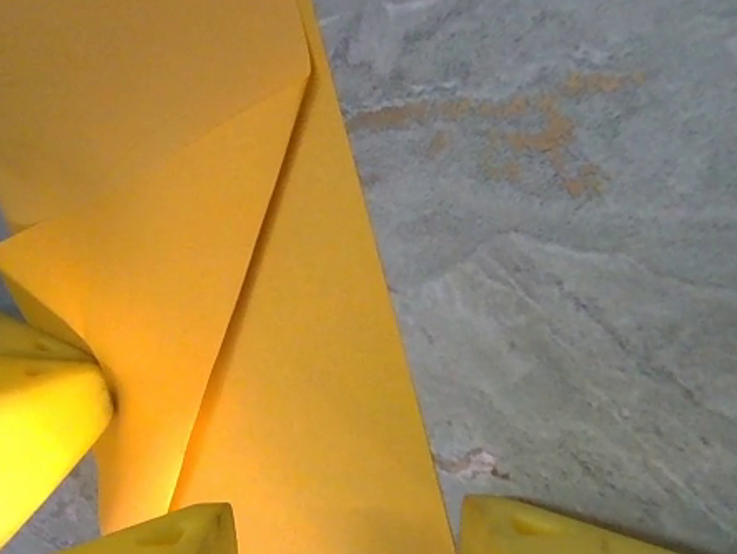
[request] Need depth of the surface at column 411, row 358 from the camera. (Unit: centimeters) Leave out the unit.
[reply] 9.7
[request] If I'm looking through this camera, how far away is the paper at column 306, row 385 in centimeters? Leave out the unit.
[reply] 11.1
[request] Could you estimate how far the surface at column 636, row 72 is from the camera in centimeters? Leave out the unit.
[reply] 7.1
